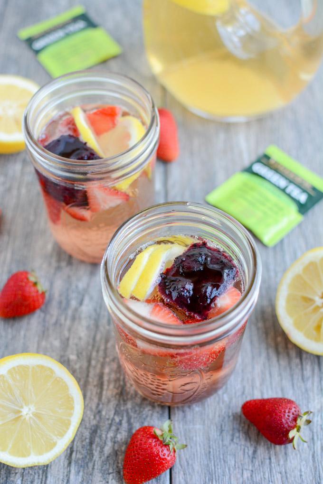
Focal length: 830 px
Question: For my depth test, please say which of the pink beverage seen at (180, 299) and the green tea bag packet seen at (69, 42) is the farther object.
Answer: I think the green tea bag packet.

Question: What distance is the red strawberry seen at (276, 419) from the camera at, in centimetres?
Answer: I'd estimate 45 centimetres.

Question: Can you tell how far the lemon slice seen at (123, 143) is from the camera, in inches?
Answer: 19 inches or so.

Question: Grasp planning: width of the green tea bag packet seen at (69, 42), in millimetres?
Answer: Looks like 51 millimetres.

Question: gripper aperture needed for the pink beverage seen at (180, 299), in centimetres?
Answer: I'd put it at 8 centimetres.

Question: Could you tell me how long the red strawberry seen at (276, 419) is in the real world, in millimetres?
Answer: 40 millimetres.

